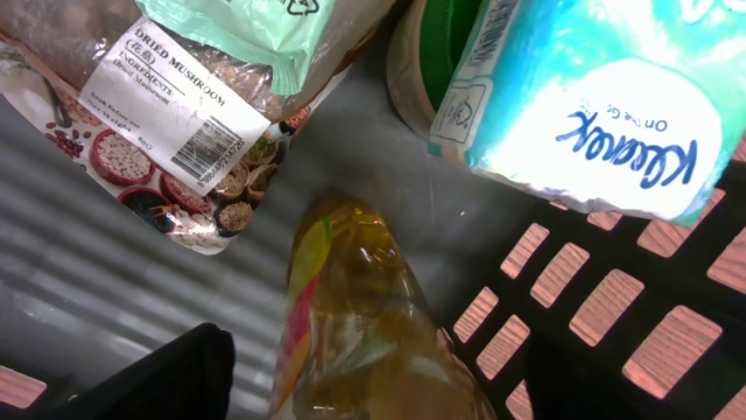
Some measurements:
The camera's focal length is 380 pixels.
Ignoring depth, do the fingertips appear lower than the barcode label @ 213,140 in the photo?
Yes.
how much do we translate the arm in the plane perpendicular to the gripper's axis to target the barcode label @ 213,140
Correction is 5.4 cm left and 3.7 cm up.
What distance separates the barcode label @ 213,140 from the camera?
The barcode label @ 213,140 sits about 12.8 cm away.
